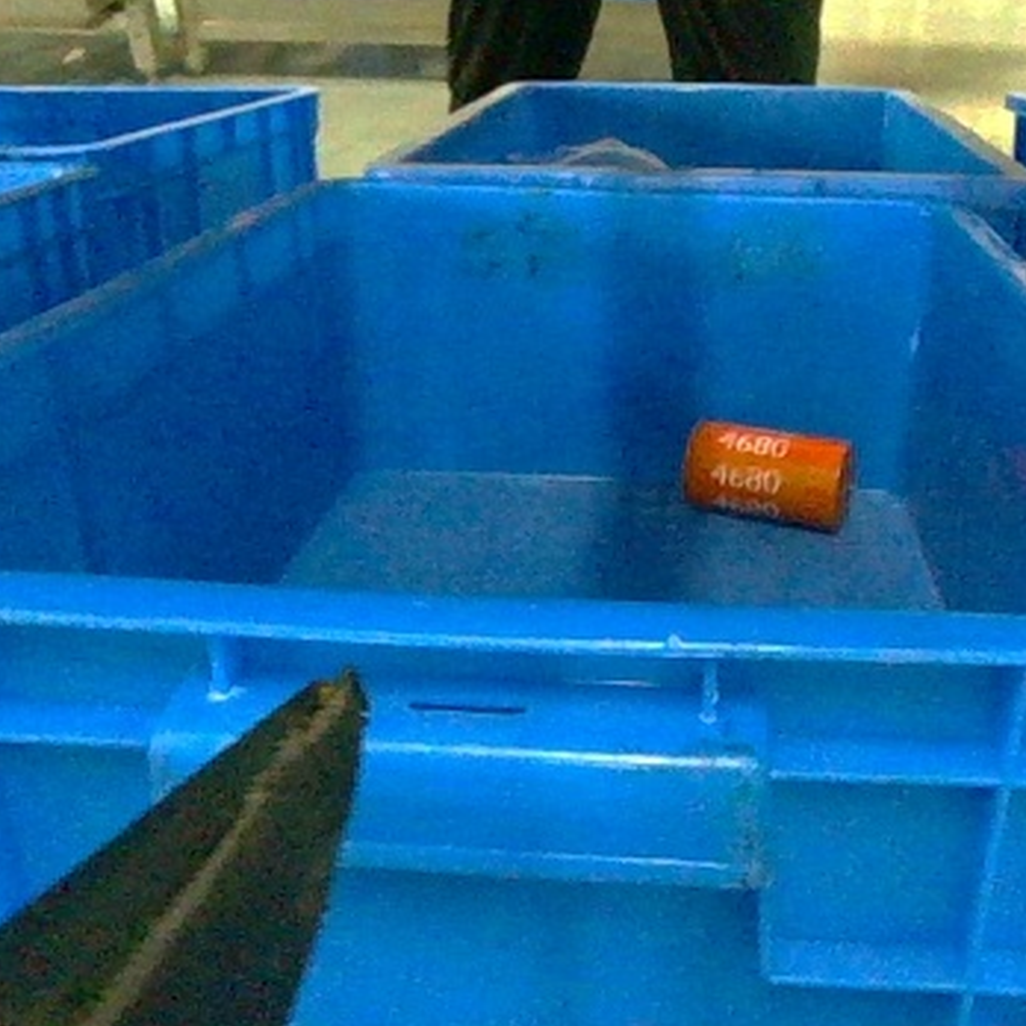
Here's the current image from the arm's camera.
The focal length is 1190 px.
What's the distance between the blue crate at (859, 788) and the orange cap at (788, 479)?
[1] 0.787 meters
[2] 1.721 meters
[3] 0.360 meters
3
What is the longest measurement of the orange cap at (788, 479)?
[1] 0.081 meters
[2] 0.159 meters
1
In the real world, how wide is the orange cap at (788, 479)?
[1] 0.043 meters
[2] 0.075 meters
1
